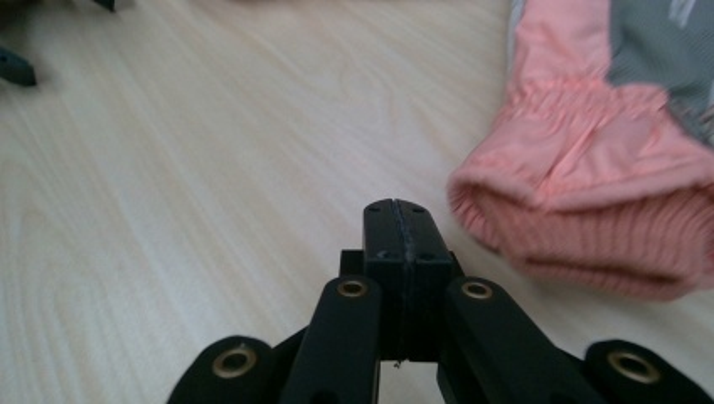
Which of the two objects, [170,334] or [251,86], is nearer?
[170,334]

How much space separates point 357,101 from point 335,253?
0.091 m

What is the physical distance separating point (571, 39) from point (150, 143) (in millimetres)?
212

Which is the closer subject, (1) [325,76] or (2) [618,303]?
(2) [618,303]

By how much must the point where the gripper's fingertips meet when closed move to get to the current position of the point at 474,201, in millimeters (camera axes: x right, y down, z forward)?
(37, -7, 29)

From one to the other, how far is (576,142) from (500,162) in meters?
0.030

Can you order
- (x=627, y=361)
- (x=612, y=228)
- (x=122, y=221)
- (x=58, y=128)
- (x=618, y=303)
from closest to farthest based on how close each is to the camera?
(x=627, y=361)
(x=612, y=228)
(x=618, y=303)
(x=122, y=221)
(x=58, y=128)

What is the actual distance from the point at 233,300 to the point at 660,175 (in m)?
0.158

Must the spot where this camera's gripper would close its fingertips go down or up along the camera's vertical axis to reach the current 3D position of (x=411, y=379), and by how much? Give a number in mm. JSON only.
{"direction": "down", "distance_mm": 54}

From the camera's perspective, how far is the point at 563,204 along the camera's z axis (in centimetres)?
12.0

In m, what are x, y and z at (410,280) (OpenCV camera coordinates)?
(0.011, 0.016, 0.077)

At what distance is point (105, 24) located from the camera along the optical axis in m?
0.263

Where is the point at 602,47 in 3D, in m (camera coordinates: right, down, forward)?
(0.103, -0.064, 0.152)

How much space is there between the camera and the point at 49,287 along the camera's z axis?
0.160 metres

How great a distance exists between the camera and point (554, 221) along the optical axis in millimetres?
121

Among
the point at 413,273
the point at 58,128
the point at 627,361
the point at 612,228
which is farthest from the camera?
the point at 58,128

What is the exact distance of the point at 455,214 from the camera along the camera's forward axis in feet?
0.491

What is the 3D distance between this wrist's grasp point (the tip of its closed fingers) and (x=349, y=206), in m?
0.060

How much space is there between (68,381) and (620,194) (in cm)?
20.8

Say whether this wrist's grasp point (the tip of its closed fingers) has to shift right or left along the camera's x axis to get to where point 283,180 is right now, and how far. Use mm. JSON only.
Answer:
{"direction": "left", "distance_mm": 45}

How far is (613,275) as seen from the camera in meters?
0.120

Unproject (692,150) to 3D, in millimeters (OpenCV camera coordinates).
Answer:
(108, -16, 117)

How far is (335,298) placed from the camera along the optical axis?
6.7 cm

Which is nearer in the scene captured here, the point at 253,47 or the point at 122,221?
the point at 122,221

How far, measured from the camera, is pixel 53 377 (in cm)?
14.1

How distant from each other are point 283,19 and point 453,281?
235 mm

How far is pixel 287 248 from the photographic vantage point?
162 millimetres
